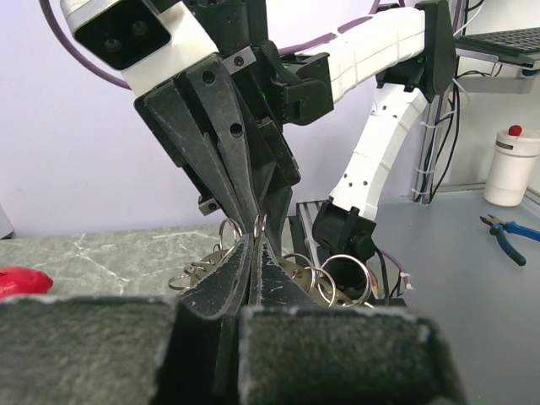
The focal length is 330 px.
(1) Is the spot at x=235, y=182 nearer to the camera than the spot at x=90, y=243, or the other way round?
Solution: Checking the spot at x=90, y=243 against the spot at x=235, y=182, the one with less depth is the spot at x=235, y=182.
(2) Tell me the distance from the camera to the spot at x=238, y=300. [millimeters]
Solution: The spot at x=238, y=300 lies at roughly 78 millimetres from the camera.
(3) Please tell me the depth of the spot at x=296, y=157 as seen from the camera. [millimeters]
Solution: Measured from the camera, the spot at x=296, y=157 is 768 millimetres away.
